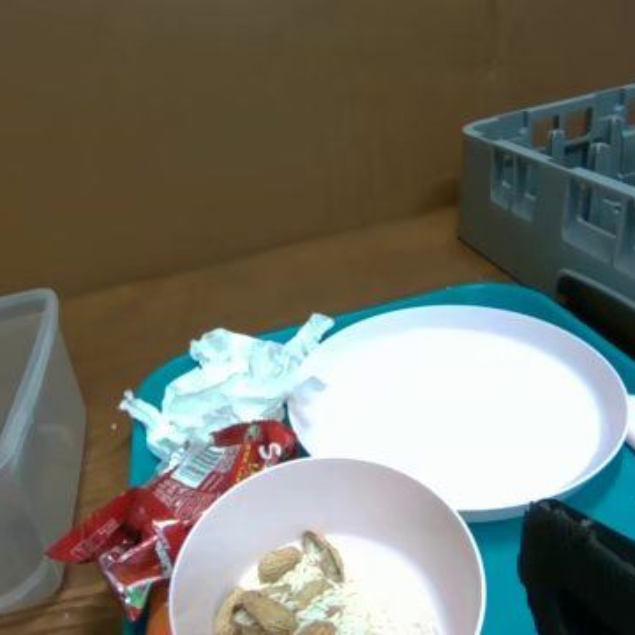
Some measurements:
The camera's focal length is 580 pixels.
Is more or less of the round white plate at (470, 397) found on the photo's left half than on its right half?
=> less
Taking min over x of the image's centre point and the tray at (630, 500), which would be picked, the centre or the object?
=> the centre
